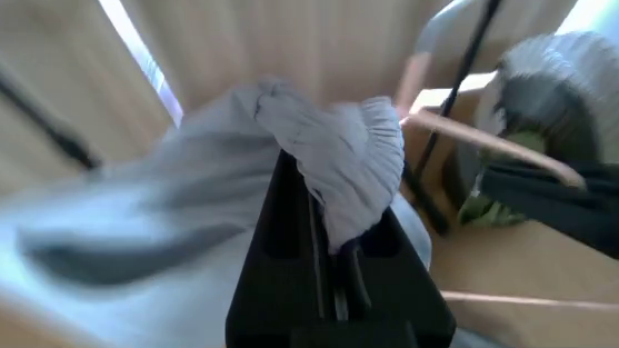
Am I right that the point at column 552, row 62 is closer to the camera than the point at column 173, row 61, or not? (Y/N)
N
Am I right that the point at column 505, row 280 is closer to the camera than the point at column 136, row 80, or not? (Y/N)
N
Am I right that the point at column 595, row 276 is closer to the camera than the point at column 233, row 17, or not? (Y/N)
N
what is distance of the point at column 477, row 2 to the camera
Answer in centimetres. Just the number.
101.7
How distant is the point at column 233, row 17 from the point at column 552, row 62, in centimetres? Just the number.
95.5
